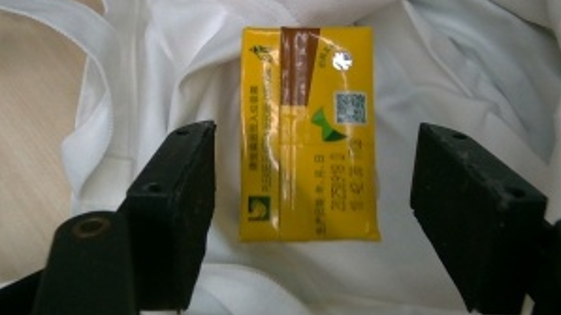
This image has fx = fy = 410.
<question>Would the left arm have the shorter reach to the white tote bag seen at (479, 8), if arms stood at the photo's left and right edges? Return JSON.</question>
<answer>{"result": "no"}</answer>
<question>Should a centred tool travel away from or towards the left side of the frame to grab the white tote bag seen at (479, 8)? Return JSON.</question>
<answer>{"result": "away from"}</answer>
